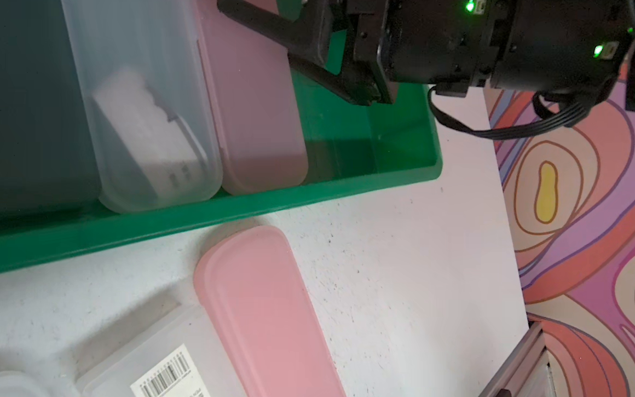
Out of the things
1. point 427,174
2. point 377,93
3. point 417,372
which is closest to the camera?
point 377,93

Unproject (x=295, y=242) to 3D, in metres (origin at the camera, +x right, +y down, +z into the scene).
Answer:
(-0.019, 0.034, 0.291)

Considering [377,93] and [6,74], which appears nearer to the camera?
[6,74]

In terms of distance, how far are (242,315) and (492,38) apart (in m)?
0.200

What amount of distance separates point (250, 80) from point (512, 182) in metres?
0.578

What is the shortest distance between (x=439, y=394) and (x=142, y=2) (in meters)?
0.435

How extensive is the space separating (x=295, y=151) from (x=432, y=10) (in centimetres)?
11.6

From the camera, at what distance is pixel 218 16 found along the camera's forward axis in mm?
244

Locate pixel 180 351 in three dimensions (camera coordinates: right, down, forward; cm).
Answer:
(-7.3, 7.6, 18.2)

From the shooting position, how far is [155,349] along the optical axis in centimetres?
17.5

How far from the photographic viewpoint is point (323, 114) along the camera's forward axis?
1.108 ft

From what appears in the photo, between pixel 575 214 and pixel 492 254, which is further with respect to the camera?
pixel 575 214

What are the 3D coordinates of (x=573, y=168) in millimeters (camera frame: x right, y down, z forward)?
(392, -39, 635)

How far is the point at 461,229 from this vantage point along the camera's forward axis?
513 mm

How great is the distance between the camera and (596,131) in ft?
2.002

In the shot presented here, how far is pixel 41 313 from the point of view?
0.159 metres

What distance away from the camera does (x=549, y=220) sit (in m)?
0.661

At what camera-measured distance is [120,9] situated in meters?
0.195

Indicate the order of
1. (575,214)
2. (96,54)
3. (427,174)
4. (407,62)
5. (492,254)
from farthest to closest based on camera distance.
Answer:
(575,214) → (492,254) → (427,174) → (407,62) → (96,54)

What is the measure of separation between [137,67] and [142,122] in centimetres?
2.8

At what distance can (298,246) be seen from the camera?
0.960 ft

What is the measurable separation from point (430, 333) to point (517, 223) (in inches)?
14.45

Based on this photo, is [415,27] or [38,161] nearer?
[38,161]
